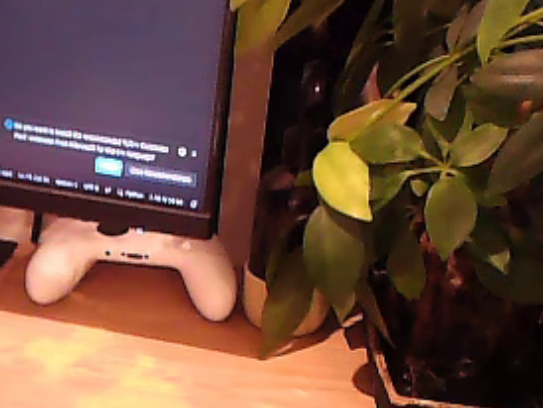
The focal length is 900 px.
1. What's the depth of the potted plant near (x=516, y=151) in this frame? Use m. A rough figure will do. Use a full sentence.
The distance from the camera to the potted plant near (x=516, y=151) is 0.47 meters.
2. Distance of the white game controller near (x=60, y=266) from the lens? Use m. A rough figure will do. Use a full sentence.
The distance from the camera to the white game controller near (x=60, y=266) is 0.66 meters.
3. The surface at (x=213, y=70) vs the surface at (x=137, y=274), which is nearer the lens? Use a full sentence.
Looking at the surface at (x=213, y=70) and the surface at (x=137, y=274), the camera sits closer to the surface at (x=213, y=70).
4. Which is at a greater distance from the camera, the surface at (x=137, y=197) or the surface at (x=191, y=272)? Use a full sentence.
Seen from the camera, of the surface at (x=137, y=197) and the surface at (x=191, y=272) the further one is the surface at (x=191, y=272).
